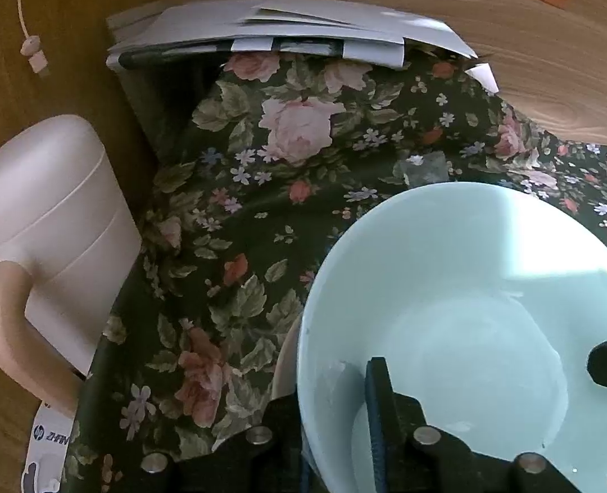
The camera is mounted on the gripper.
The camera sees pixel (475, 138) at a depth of 0.291 metres.
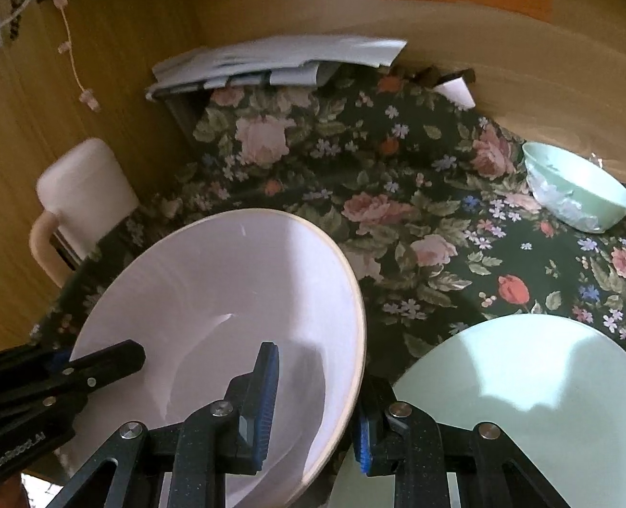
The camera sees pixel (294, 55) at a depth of 0.200 metres.
